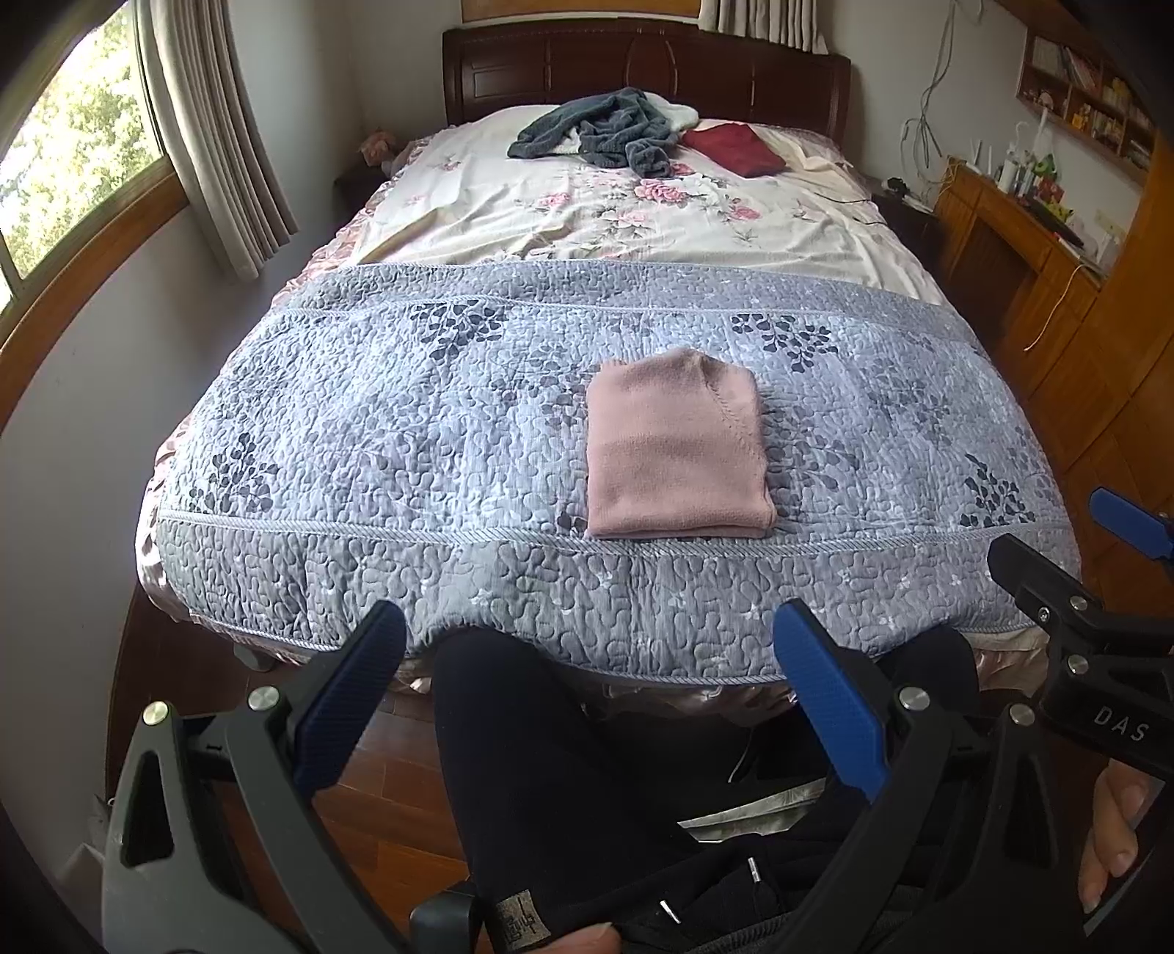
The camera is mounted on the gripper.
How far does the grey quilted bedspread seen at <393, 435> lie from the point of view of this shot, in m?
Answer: 0.592 m from the camera.
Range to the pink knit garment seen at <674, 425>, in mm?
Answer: About 545 mm.
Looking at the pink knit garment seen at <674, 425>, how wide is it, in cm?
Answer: It measures about 22.2 cm.
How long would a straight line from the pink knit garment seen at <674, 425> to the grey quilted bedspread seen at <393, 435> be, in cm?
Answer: About 38.3 cm.
